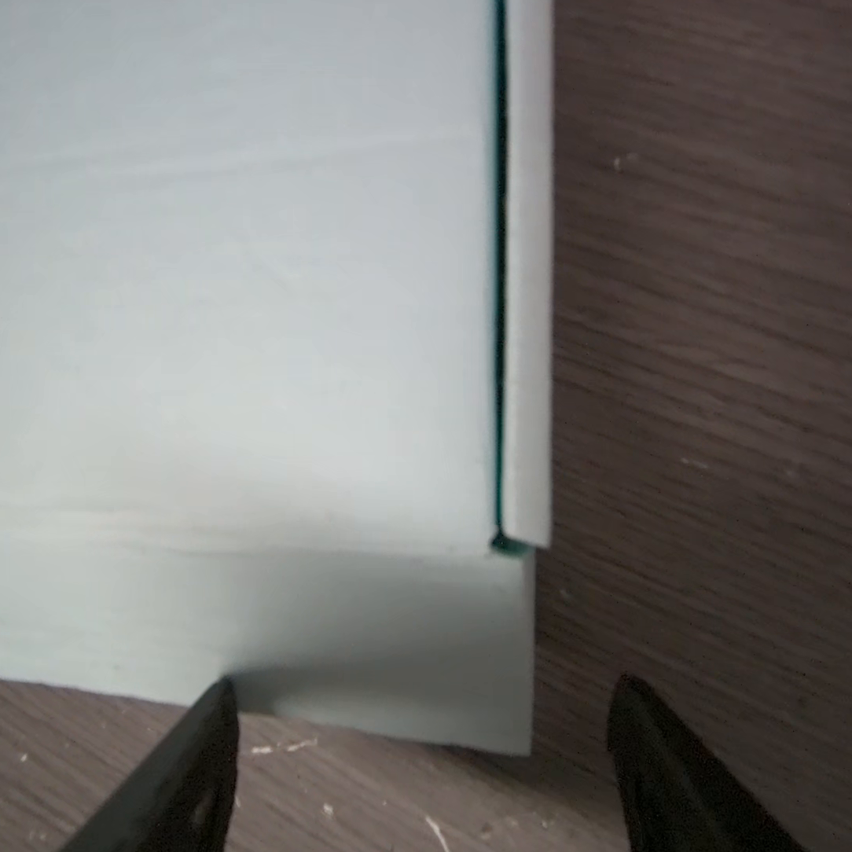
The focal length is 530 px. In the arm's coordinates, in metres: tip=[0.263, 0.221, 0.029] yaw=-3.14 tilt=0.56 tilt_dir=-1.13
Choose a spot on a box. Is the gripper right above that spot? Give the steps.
Box: at (130, 197)
Going straight down, the gripper lands at: (459, 663)
Error right in the image: about -0.033 m
Error up in the image: about 0.075 m
Image right, in the arm's axes = (cos(yaw), sin(yaw)) = (cos(-3.14), sin(-3.14)) = (-1.000, -0.002)
Image up, in the arm's axes = (-sin(yaw), cos(yaw)) = (0.002, -1.000)
Move = error right * image right + error up * image up = -0.033 * (-1.000, -0.002) + 0.075 * (0.002, -1.000) = (0.033, -0.075) m
Target = tip + move = (0.263, 0.221) + (0.033, -0.075) = (0.296, 0.146) m
Distance to move = sqrt(0.033^2 + (-0.075)^2) = 0.082 m
Lined up (within 0.02 m)? 0.082 >= 0.02, so no
